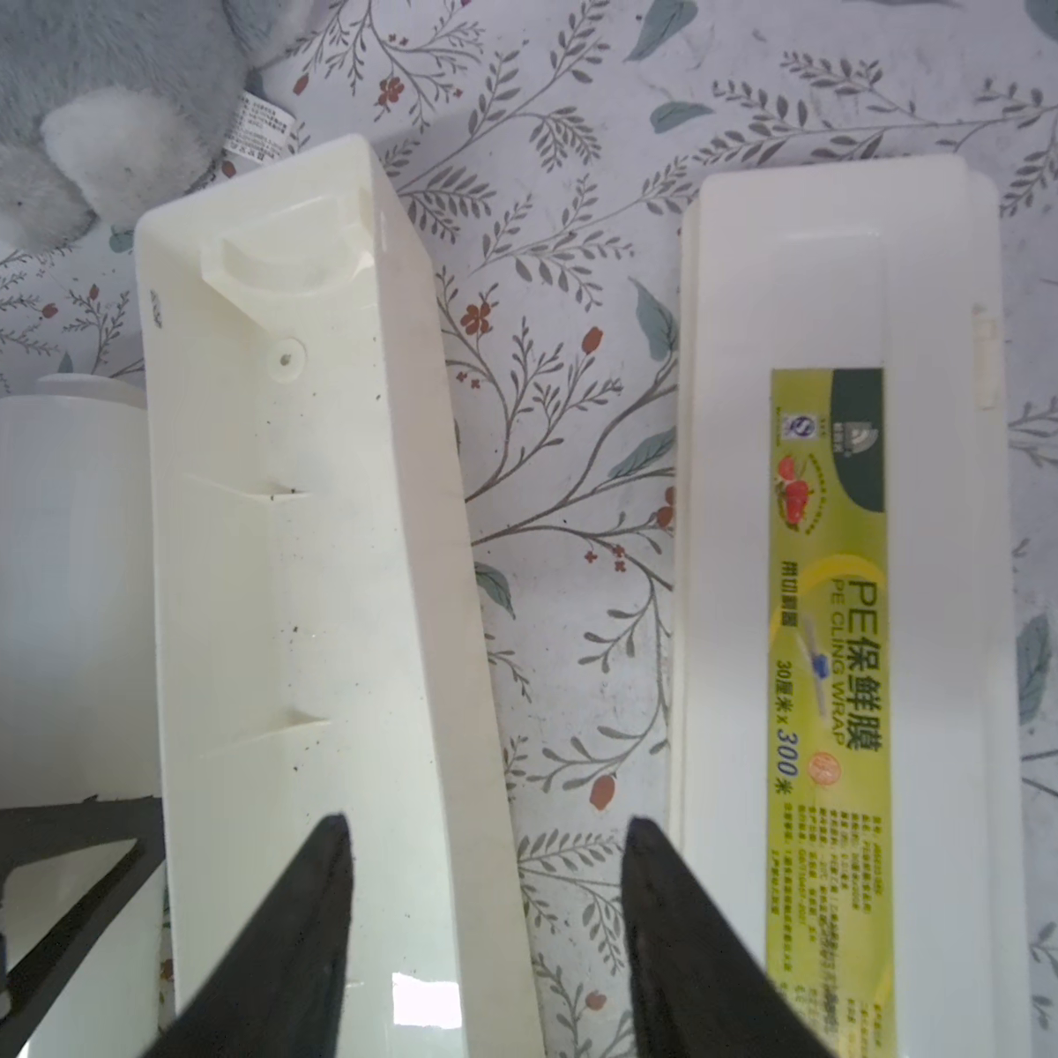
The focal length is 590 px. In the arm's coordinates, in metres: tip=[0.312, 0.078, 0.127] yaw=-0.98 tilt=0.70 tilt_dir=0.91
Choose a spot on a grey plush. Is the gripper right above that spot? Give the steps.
Grey plush: pixel (61, 104)
Going straight down, the gripper lands at: (575, 744)
Gap right in the picture ≈ -0.189 m
Gap up in the picture ≈ 0.226 m
Picture right, in the arm's axes = (cos(yaw), sin(yaw)) = (cos(-0.98), sin(-0.98)) = (0.557, -0.830)
Picture up, in the arm's axes = (-sin(yaw), cos(yaw)) = (0.830, 0.557)
Move = gap right × picture right + gap up × picture up = -0.189 × (0.557, -0.830) + 0.226 × (0.830, 0.557) = (0.082, 0.283) m
Target = tip + move = (0.312, 0.078) + (0.082, 0.283) = (0.394, 0.361) m
Distance to move = √(0.082² + 0.283²) = 0.295 m
Lined up (within 0.02 m)? 0.295 ≥ 0.02, so no
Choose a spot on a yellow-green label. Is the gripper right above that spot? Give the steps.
Yellow-green label: pixel (830, 718)
Going straight down, the gripper lands at: (575, 744)
Gap right in the picture ≈ 0.073 m
Gap up in the picture ≈ 0.014 m
Picture right, in the arm's axes = (cos(yaw), sin(yaw)) = (cos(-0.98), sin(-0.98)) = (0.557, -0.830)
Picture up, in the arm's axes = (-sin(yaw), cos(yaw)) = (0.830, 0.557)
Move = gap right × picture right + gap up × picture up = 0.073 × (0.557, -0.830) + 0.014 × (0.830, 0.557) = (0.052, -0.053) m
Target = tip + move = (0.312, 0.078) + (0.052, -0.053) = (0.364, 0.025) m
Distance to move = √(0.052² + (-0.053)²) = 0.074 m
Lined up (within 0.02 m)? 0.074 ≥ 0.02, so no
